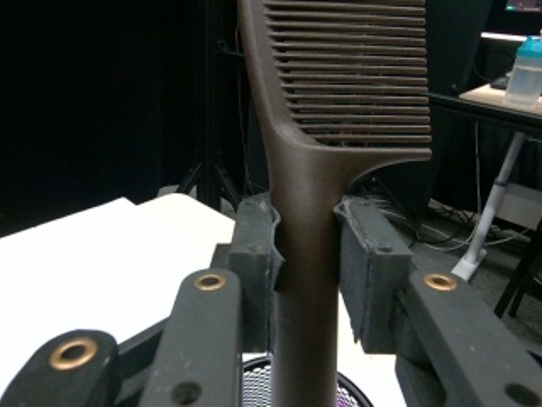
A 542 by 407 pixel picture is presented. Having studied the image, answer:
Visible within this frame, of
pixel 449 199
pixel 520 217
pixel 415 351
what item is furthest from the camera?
pixel 449 199

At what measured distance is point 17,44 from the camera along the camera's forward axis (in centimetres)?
98.6

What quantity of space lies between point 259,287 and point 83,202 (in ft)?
4.58

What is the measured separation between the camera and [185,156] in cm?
160.8

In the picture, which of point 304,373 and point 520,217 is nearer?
point 304,373

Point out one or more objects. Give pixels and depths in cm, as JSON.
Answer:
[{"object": "bottle", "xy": [530, 70], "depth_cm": 89.9}]

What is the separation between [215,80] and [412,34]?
1252mm

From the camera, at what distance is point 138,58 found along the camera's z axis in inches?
50.36

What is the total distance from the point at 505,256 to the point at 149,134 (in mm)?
1622

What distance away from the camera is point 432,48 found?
1.26m

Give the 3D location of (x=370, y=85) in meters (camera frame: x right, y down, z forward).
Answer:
(0.026, -0.031, 0.095)

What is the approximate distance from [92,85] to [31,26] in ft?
0.74

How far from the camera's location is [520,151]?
1.39m

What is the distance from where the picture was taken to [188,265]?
41.5 cm

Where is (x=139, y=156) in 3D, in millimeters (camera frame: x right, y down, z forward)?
(-503, -179, 1415)

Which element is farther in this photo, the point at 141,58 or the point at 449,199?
the point at 449,199

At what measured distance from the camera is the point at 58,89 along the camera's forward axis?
110.6 centimetres

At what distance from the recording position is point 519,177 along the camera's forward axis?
1377mm
